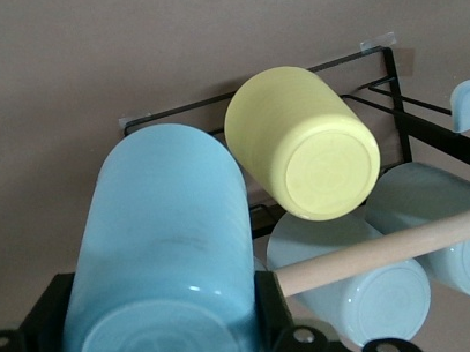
**How far into the scene is the light blue cup at (163,285), counting from the camera? (in cm)**
12.5cm.

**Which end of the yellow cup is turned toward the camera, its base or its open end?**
The yellow cup has its base turned toward the camera.

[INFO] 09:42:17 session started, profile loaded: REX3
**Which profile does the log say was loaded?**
The log says the profile REX3 was loaded.

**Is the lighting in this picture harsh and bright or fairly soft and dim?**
Fairly soft and dim

**How broad is the yellow cup at (304,143)? (in cm)**
6.1cm.

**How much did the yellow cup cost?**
I can't tell what the yellow cup cost from a photo.

